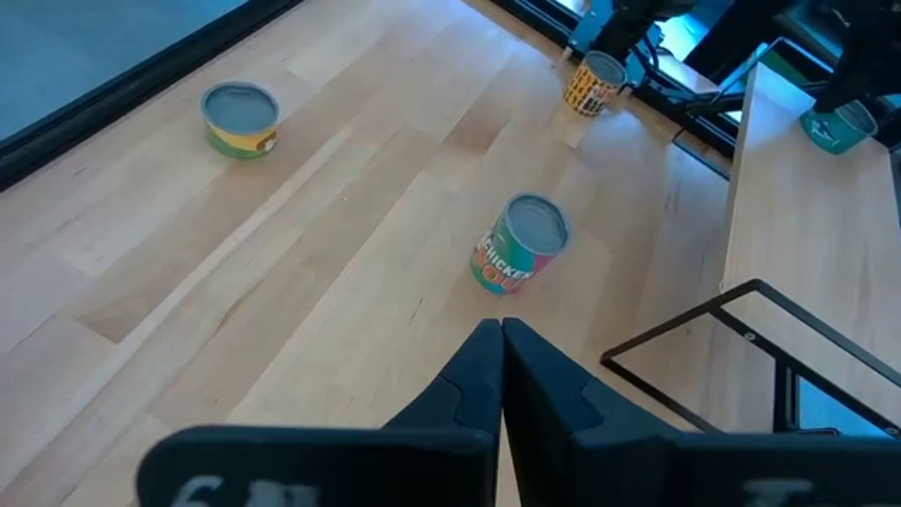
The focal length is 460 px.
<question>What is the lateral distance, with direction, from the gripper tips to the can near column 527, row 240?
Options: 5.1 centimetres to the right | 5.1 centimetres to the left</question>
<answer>5.1 centimetres to the right</answer>
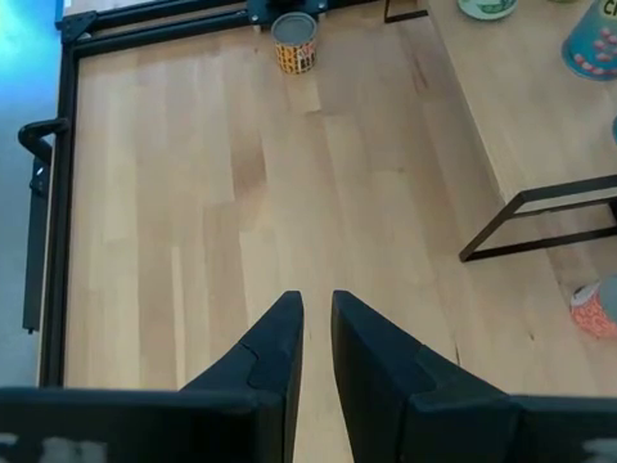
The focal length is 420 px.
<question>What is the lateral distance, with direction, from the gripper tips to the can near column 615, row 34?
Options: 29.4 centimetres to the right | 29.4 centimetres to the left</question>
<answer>29.4 centimetres to the right</answer>
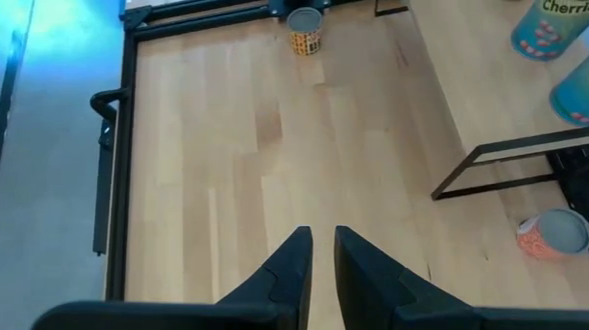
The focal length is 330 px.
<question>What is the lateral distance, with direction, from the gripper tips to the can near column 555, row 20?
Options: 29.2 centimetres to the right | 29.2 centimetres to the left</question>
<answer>29.2 centimetres to the right</answer>
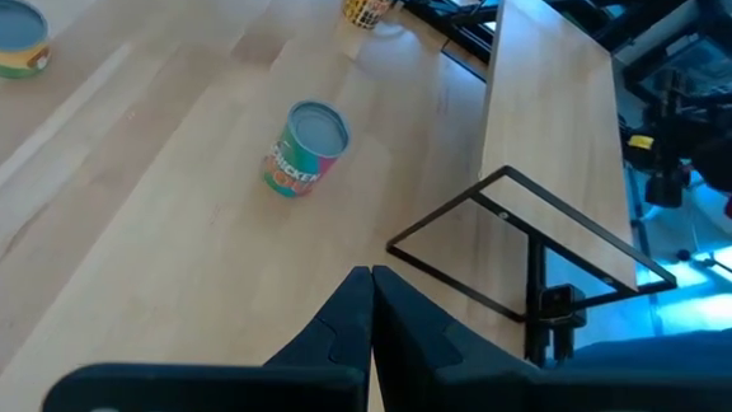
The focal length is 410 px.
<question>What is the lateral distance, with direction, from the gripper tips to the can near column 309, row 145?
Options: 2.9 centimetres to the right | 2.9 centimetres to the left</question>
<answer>2.9 centimetres to the left</answer>
